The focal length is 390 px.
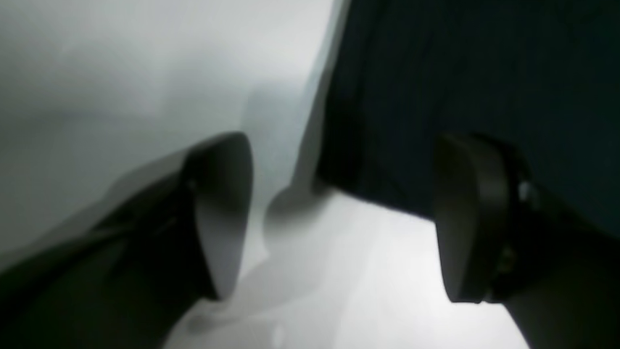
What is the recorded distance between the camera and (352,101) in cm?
14.4

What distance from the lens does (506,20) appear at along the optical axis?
164 mm

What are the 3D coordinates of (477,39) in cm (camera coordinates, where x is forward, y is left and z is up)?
(16.0, -7.1, 5.8)

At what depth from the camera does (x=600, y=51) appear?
7.08 inches

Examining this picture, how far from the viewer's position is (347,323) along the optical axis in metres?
0.148

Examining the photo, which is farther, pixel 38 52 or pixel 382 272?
pixel 382 272

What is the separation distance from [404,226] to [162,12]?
0.112m

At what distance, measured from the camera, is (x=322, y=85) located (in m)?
0.138

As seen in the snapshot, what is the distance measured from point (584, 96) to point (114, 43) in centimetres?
20.0

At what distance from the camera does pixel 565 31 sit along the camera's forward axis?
0.173 m

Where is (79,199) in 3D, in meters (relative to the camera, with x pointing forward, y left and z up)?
(0.118, 0.065, -0.007)

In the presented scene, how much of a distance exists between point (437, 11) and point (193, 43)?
9.4 cm

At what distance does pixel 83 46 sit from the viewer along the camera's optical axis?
0.115m

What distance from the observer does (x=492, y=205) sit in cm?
7.3

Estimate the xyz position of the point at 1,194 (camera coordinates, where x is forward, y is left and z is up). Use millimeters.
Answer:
(111, 80, -5)

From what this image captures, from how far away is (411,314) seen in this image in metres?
0.156

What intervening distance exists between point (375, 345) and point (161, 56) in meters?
0.126

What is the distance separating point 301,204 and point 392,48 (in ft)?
0.223
